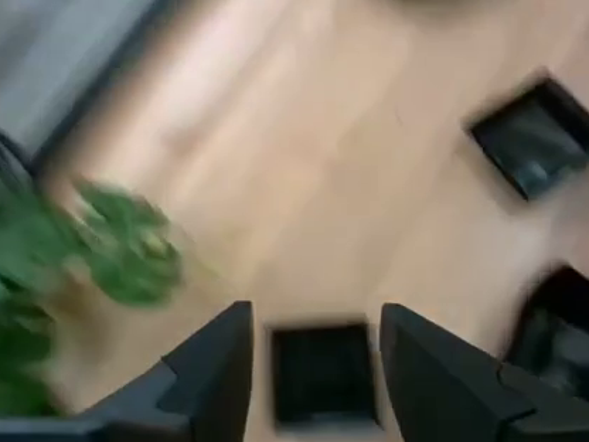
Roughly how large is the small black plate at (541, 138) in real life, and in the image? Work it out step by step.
Physical span ~ 6.3 cm
Opposite edges: (495, 167), (585, 110)
Span in the image = sqrt((585 - 495)**2 + (167 - 110)**2) = 107 px
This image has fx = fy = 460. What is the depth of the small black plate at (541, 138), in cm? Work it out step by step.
Depth = focal length * physical span / span in the image = 460 * 6.3 / 107 = 27.1 cm
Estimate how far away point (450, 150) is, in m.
0.301
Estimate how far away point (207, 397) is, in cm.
6.3
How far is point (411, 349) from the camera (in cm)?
8.7
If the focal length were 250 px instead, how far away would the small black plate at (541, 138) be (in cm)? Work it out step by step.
Depth = focal length * physical span / span in the image = 250 * 6.3 / 107 = 14.7 cm
